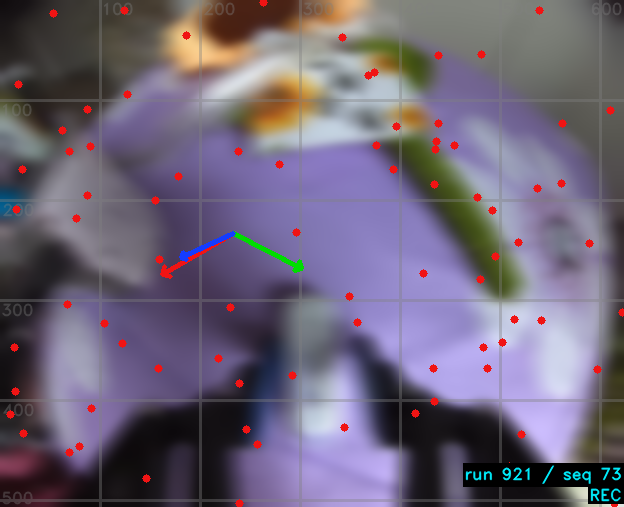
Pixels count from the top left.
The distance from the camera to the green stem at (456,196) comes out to 5 inches.
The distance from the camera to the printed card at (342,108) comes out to 6 inches.
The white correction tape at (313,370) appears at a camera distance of 4 inches.
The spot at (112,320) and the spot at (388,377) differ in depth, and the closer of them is the spot at (388,377).
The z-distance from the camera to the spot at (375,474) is 4 inches.
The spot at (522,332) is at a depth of 5 inches.
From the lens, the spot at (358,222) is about 6 inches away.
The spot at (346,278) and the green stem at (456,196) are 3 inches apart.
